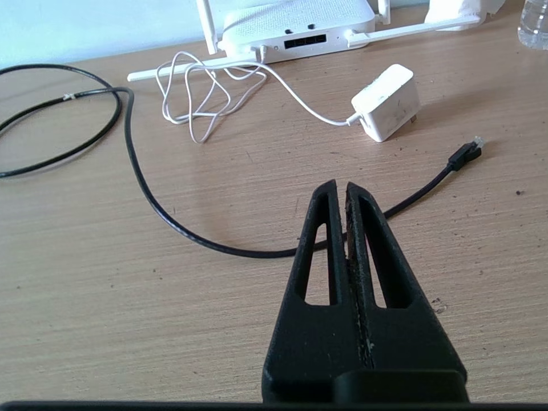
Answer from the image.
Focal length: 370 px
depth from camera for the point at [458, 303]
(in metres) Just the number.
0.233

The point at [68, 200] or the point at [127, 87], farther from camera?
point at [127, 87]

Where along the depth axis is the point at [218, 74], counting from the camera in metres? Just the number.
0.483

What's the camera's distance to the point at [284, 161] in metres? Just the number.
0.355

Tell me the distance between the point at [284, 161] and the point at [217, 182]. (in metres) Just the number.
0.066

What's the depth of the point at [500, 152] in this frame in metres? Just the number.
0.310

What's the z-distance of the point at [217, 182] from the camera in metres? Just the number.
0.358

